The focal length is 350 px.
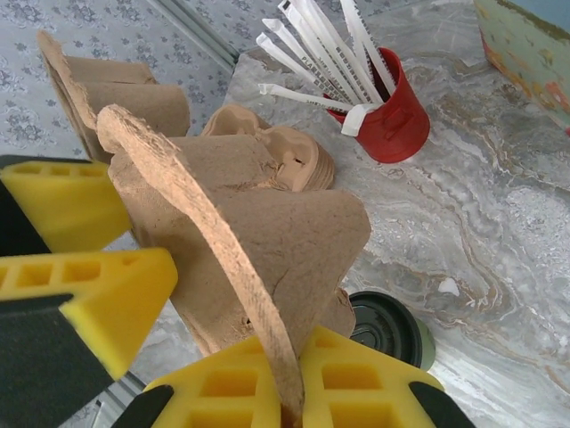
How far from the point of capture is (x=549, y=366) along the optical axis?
30.9 cm

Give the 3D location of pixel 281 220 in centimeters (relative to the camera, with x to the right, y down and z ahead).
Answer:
(-0.1, 0.2, 8.4)

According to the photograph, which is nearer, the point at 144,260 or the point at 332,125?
the point at 144,260

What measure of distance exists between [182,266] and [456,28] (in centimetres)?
51.6

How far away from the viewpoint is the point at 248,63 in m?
0.76

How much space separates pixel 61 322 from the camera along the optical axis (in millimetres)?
92

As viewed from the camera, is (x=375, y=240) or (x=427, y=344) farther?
(x=375, y=240)

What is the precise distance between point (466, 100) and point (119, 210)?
43.2 cm

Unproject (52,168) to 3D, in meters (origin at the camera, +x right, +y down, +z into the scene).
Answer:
(-0.108, -0.021, 0.159)

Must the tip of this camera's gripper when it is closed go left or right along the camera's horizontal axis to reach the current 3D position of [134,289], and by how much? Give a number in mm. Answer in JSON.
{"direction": "left", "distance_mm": 49}

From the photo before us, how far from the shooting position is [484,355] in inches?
13.38

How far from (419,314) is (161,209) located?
0.34 metres

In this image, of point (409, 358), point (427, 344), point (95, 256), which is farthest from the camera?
point (427, 344)

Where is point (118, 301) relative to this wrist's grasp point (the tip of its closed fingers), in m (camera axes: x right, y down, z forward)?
(-0.052, -0.009, 0.011)

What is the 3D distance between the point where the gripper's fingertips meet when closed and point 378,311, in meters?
0.22

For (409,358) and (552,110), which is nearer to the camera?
(409,358)

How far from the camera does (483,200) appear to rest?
1.265 feet

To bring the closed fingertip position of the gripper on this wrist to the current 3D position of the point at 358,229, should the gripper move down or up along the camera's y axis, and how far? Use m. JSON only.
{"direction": "up", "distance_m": 0.031}

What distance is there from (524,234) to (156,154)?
38.9 centimetres

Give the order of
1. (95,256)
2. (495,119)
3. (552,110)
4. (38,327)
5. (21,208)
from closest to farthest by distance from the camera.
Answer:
(38,327), (95,256), (21,208), (552,110), (495,119)

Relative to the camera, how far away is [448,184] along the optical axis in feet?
1.36

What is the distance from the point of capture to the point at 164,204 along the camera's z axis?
136 millimetres

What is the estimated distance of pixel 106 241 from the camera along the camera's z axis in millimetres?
174

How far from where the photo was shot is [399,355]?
0.893 feet

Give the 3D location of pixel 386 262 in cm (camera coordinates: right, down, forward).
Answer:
(12.4, 5.9, 42.9)

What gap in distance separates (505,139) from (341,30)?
0.36 metres

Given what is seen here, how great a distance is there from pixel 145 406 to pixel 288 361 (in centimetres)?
2.5
